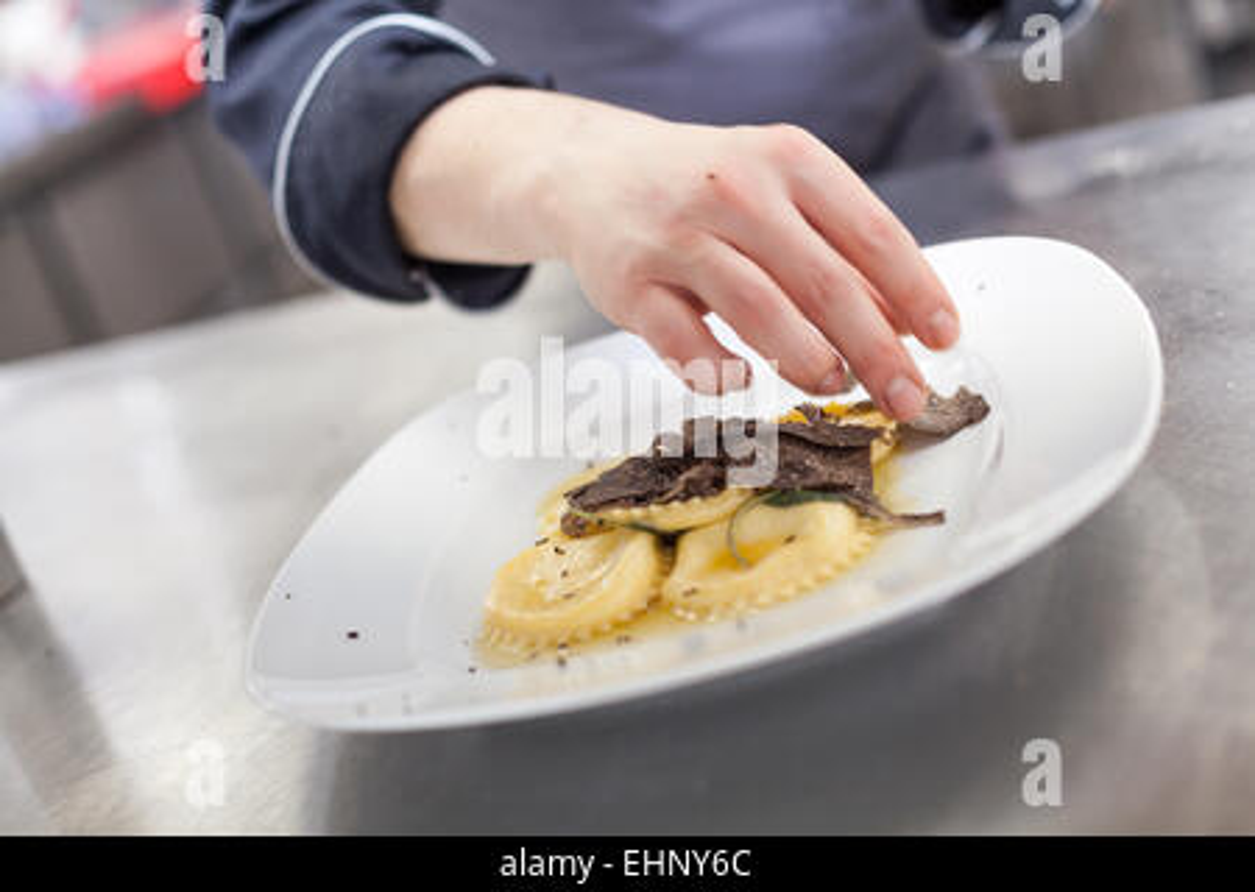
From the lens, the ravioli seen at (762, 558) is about 592 mm away.
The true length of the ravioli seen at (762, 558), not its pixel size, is 63 mm.
